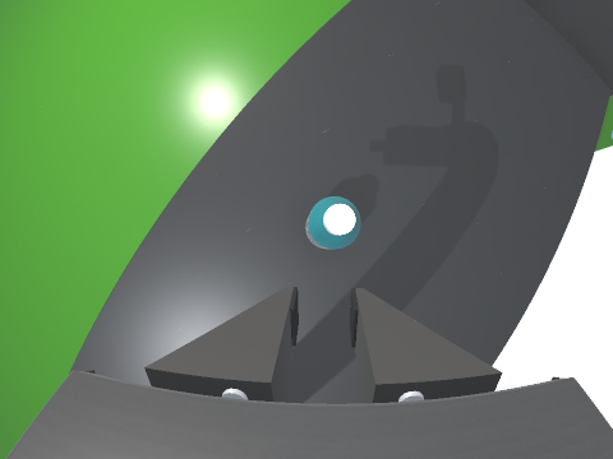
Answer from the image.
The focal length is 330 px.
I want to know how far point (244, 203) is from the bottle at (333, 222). 6.6 inches
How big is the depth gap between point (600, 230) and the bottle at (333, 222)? I'd say 8.9 inches.
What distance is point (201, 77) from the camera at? The camera is 54.0 inches from point (201, 77).
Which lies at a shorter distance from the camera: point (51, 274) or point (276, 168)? I'd say point (276, 168).
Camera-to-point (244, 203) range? Around 17.2 inches.
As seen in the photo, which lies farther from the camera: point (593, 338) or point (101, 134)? Point (101, 134) is deeper.
